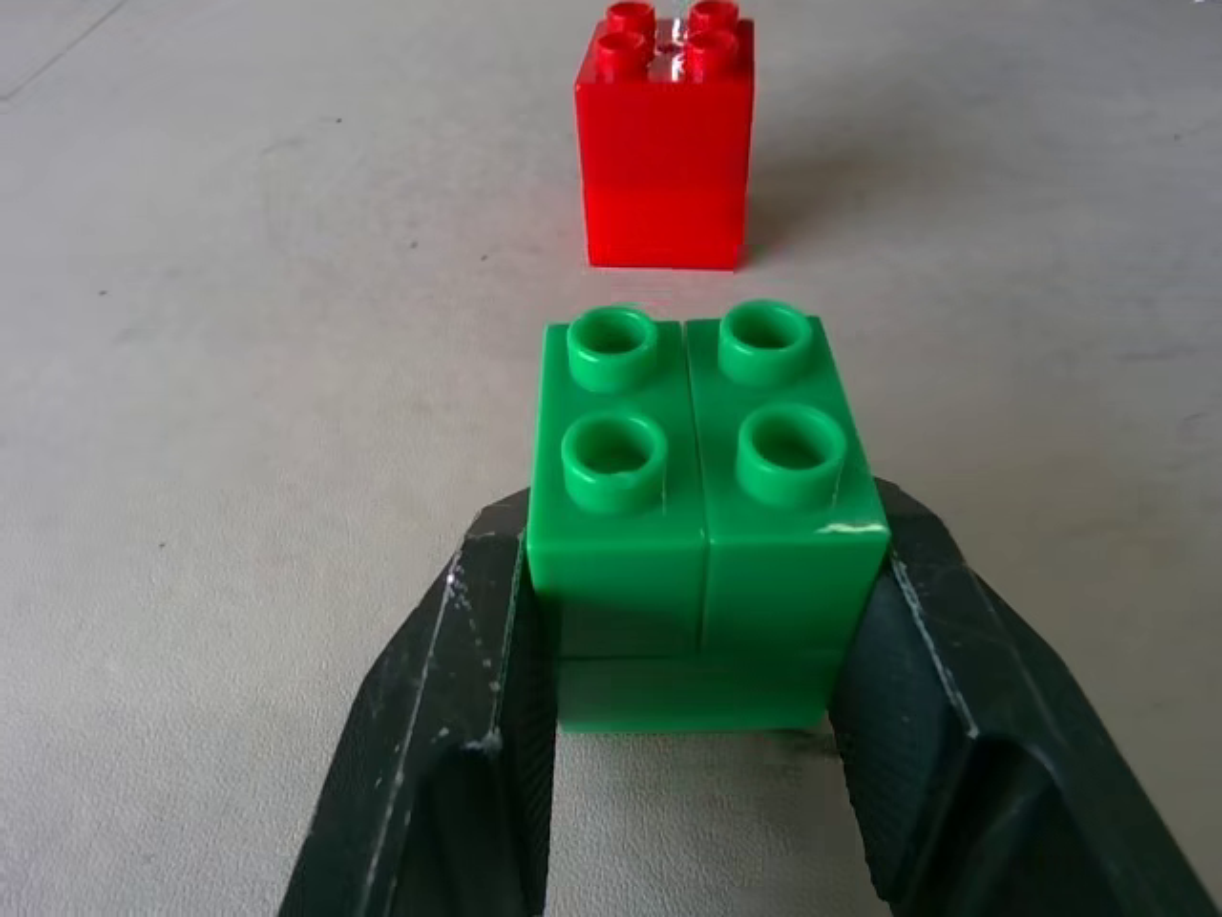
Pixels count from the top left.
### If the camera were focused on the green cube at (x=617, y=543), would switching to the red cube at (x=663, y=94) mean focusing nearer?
no

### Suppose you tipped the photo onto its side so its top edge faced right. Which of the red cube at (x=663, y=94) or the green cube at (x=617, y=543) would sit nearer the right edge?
the red cube

